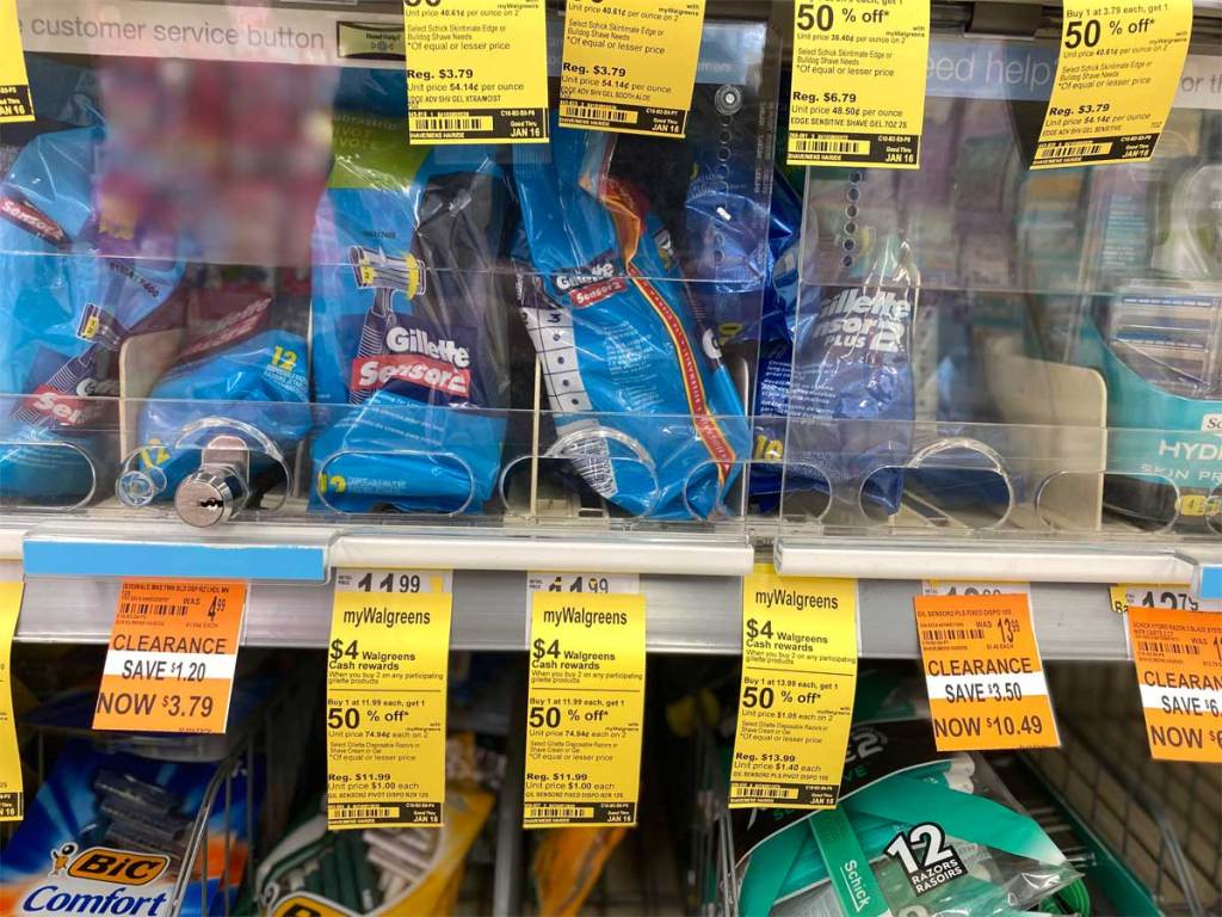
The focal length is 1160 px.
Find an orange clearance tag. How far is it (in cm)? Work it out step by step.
Location: (171, 657)
Edges: (134, 728), (210, 582)
Apparent size = √((210 − 134)² + (728 − 582)²) = 165 px
Actual size ≈ 8.7 cm
Distance from the camera = focal length × actual size / apparent size = 1160 × 8.7 / 165 = 61.2 cm
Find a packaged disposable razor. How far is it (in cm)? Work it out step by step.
Location: (407, 325)
Edges: (400, 119), (411, 509)
Apparent size = √((411 − 400)² + (509 − 119)²) = 390 px
Actual size ≈ 21.9 cm
Distance from the camera = focal length × actual size / apparent size = 1160 × 21.9 / 390 = 65.1 cm
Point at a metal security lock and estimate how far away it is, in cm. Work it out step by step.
Location: (215, 485)
Edges: (191, 524), (241, 441)
Apparent size = √((241 − 191)² + (524 − 441)²) = 97 px
Actual size ≈ 5.0 cm
Distance from the camera = focal length × actual size / apparent size = 1160 × 5.0 / 97 = 59.8 cm
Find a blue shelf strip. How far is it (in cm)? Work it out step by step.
Location: (173, 560)
Edges: (22, 555), (325, 562)
Apparent size = √((325 − 22)² + (562 − 555)²) = 303 px
Actual size ≈ 15.4 cm
Distance from the camera = focal length × actual size / apparent size = 1160 × 15.4 / 303 = 59.0 cm
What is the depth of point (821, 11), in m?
0.577
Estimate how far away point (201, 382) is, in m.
0.645
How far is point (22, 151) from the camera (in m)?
0.660
